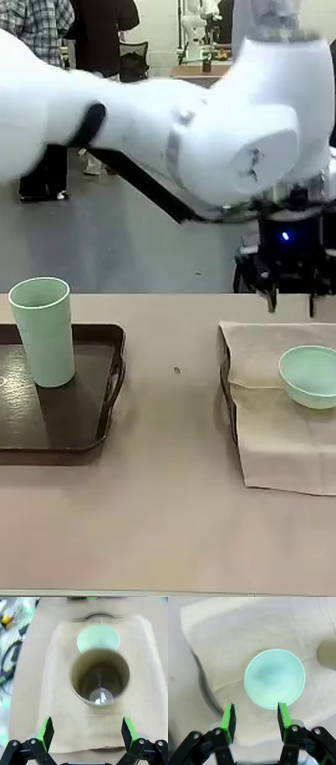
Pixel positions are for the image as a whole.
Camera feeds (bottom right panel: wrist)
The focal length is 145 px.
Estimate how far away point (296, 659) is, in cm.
25.9
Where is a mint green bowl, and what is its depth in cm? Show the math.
Pixel: (274, 678)
Edge pixels: (245, 688), (304, 669)
Size in the image = √((304 − 245)² + (688 − 669)²) = 62 px
Actual size ≈ 11.4 cm
Depth = focal length × actual size / size in the image = 145 × 11.4 / 62 = 26.7 cm
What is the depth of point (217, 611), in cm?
25.4
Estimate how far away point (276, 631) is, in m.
0.293
